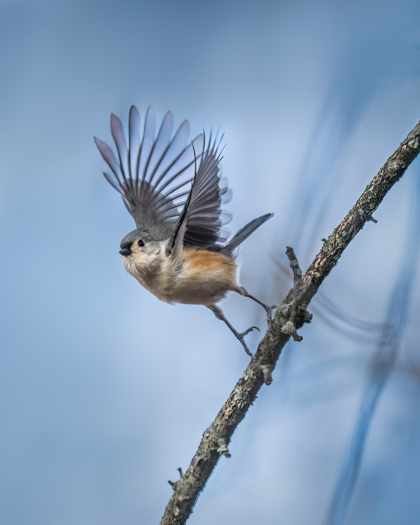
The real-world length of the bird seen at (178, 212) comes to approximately 190 millimetres.
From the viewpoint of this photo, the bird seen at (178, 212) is 437 millimetres away.
